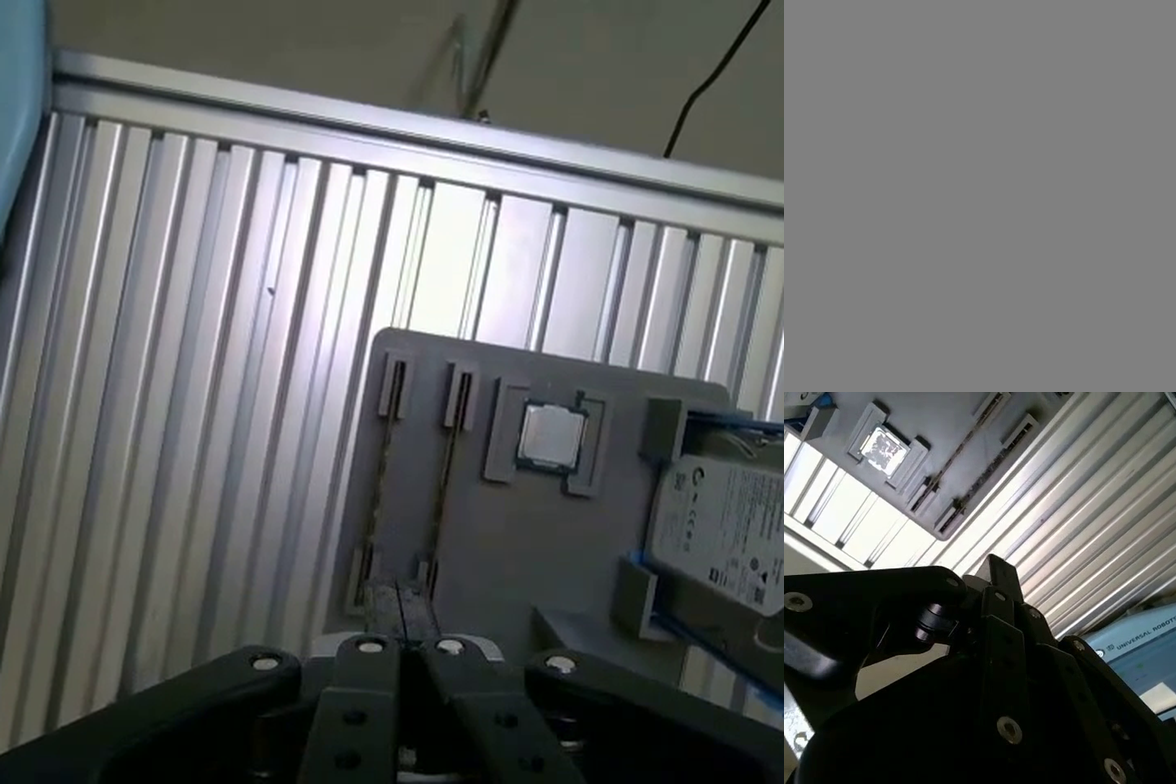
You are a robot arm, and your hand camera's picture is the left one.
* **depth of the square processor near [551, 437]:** 36.1cm
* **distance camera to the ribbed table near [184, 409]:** 36.8cm
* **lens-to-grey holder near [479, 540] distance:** 37.1cm
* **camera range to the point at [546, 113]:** 112.5cm
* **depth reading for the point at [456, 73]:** 113.2cm
